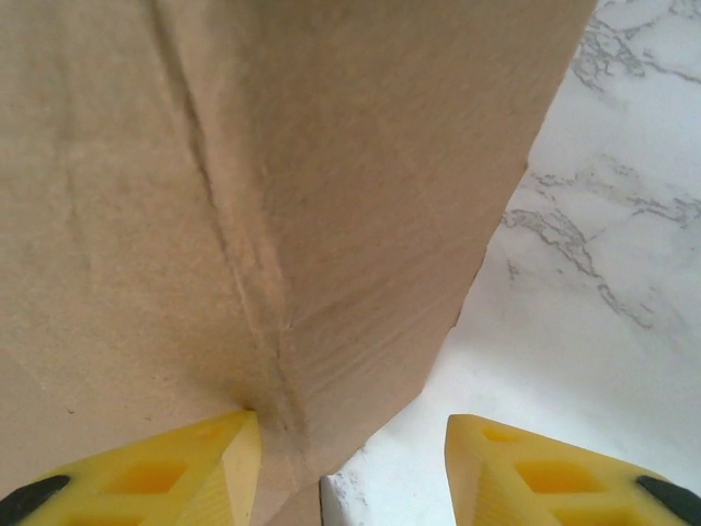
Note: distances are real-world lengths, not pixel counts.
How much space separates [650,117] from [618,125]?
0.010m

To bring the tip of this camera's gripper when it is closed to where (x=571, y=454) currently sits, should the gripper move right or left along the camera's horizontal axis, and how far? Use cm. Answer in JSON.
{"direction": "right", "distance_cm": 3.6}

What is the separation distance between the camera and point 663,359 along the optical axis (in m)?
0.136

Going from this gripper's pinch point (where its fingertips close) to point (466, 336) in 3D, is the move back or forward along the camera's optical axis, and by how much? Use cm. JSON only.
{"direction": "forward", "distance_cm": 6.8}

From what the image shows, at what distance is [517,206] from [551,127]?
1.34 inches

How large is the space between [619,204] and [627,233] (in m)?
0.011

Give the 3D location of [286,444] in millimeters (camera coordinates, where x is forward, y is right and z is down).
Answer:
(107, -16, 44)

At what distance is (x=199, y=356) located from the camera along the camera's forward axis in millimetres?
84

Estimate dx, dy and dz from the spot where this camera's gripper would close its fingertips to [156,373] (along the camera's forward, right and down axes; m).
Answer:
(0.004, -0.044, -0.012)

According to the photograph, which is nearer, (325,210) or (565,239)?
(325,210)

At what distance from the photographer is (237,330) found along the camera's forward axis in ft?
0.240

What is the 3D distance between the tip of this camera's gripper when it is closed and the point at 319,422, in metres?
0.019

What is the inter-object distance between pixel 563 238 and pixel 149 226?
143mm

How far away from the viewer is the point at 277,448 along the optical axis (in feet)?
0.357

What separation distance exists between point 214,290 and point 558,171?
144 mm

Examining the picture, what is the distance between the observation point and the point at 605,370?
0.465 ft

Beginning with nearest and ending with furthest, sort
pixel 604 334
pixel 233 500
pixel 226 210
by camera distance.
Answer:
pixel 226 210 → pixel 233 500 → pixel 604 334

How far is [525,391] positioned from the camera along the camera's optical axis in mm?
149

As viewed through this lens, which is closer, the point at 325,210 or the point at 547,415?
the point at 325,210

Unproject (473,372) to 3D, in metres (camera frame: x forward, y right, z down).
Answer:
(0.157, 0.045, 0.039)

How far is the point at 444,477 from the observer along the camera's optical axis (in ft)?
0.501

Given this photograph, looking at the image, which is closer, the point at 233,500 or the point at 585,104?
the point at 233,500

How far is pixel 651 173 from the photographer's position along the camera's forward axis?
0.492 ft

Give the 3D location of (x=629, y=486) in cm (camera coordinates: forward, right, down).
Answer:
(6.1, 4.0, 3.1)

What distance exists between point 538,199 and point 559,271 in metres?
0.028

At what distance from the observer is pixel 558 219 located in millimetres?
158

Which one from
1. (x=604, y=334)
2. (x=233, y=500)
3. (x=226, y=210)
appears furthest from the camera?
(x=604, y=334)
